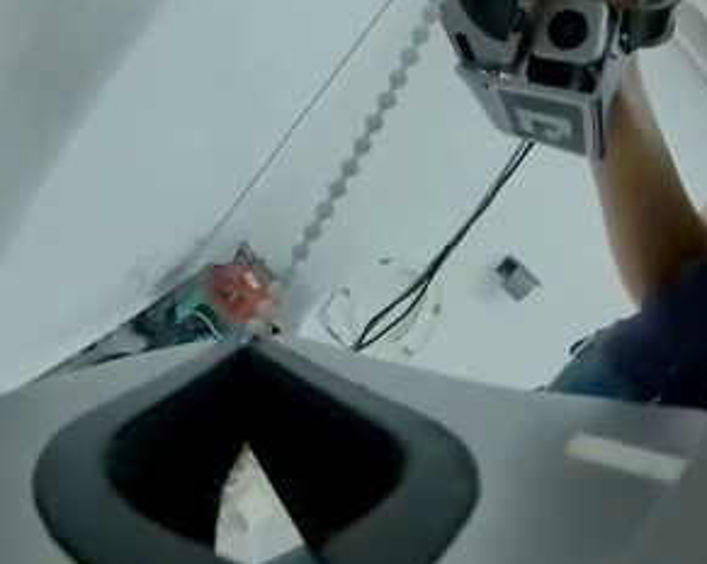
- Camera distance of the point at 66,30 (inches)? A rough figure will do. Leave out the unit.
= 6
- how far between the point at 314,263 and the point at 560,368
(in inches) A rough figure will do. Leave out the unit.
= 55
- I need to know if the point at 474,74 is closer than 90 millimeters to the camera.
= no
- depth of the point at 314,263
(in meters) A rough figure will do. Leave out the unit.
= 1.76
